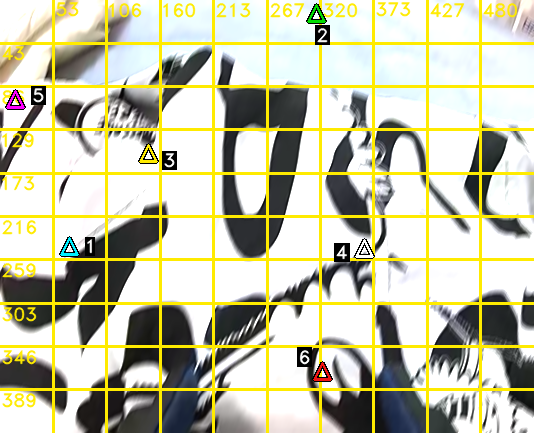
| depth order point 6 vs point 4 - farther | point 4 |
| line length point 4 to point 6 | 46 millimeters |
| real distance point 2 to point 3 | 351 millimeters |
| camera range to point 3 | 142 millimeters |
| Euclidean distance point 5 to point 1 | 115 millimeters |
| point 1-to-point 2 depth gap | 271 millimeters |
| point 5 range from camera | 168 millimeters |
